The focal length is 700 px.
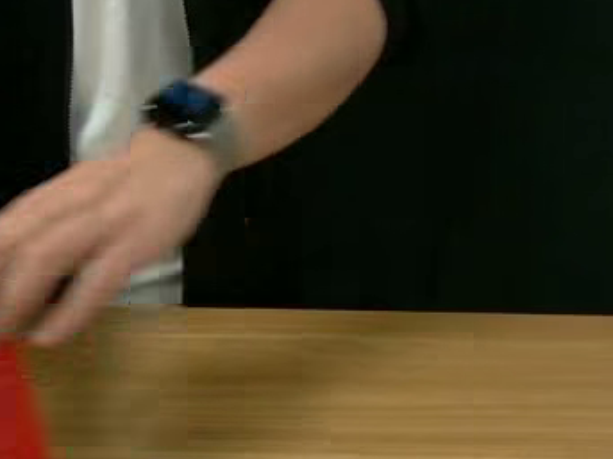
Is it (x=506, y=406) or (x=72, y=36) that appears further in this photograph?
(x=72, y=36)

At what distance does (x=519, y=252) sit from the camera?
850 millimetres

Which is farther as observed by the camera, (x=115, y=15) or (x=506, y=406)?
(x=115, y=15)

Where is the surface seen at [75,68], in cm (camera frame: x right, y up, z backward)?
(-20.7, 14.4, -62.1)

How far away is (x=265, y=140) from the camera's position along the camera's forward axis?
425 millimetres

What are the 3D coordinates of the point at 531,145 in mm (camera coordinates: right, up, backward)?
(249, 92, -820)

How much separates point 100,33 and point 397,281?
0.42 meters

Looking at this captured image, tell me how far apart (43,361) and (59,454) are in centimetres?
12.9

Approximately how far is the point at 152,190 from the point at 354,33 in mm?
196

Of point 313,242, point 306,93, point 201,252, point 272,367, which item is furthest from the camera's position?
point 313,242

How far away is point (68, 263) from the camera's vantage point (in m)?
0.31

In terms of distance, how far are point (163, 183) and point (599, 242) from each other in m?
0.66

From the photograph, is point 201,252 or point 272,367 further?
point 201,252

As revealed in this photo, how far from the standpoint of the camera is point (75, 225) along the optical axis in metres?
0.32

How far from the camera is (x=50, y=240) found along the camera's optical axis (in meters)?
0.30

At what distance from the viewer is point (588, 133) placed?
2.724ft

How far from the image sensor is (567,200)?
0.85 meters

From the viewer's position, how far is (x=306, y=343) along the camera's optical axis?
0.57 metres

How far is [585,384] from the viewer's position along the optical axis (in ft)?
1.73

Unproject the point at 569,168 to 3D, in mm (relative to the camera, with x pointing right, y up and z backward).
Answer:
(297, 67, -836)

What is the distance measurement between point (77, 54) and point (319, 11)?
10.15 inches

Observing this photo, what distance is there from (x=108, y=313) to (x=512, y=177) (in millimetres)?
481

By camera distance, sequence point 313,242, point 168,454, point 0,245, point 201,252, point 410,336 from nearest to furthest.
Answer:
point 0,245
point 168,454
point 410,336
point 201,252
point 313,242
